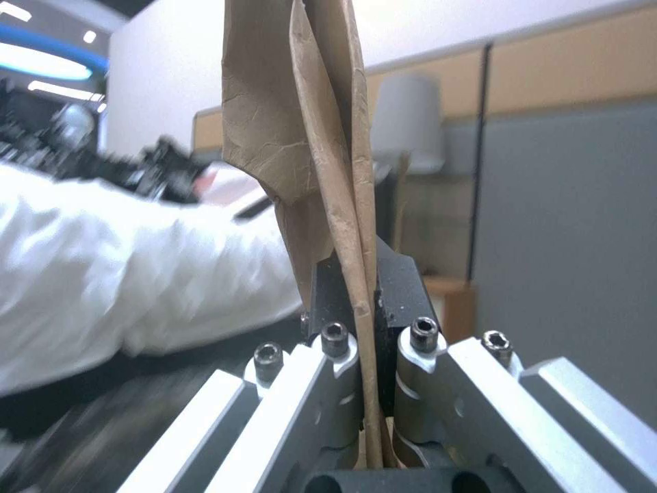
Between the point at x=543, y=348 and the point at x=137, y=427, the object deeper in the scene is the point at x=543, y=348.
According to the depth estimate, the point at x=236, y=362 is 74.3 centimetres from the camera.
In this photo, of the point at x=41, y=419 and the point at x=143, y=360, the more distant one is the point at x=143, y=360.
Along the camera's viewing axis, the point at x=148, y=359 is 59.0 centimetres out.
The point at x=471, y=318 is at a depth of 113.9 centimetres.
